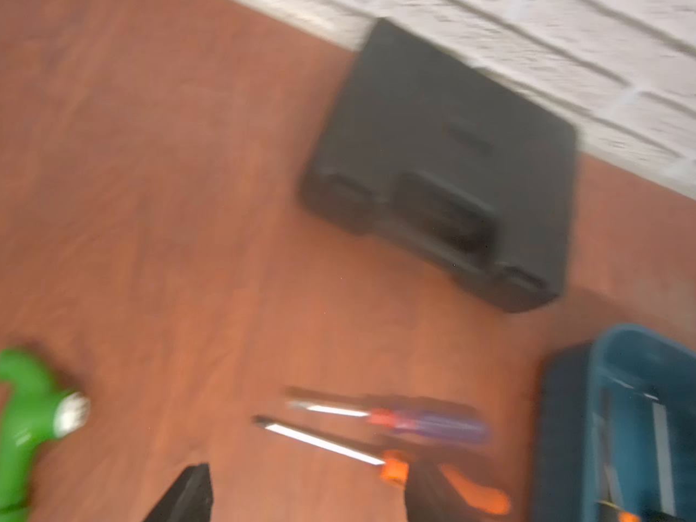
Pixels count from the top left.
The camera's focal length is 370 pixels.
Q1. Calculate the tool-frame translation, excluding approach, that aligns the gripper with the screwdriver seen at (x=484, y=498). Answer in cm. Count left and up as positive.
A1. -13.0, -18.5

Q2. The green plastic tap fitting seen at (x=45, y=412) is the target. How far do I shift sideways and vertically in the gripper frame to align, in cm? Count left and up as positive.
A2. +16.3, -8.8

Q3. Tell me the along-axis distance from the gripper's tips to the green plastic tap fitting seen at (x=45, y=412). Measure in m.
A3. 0.098

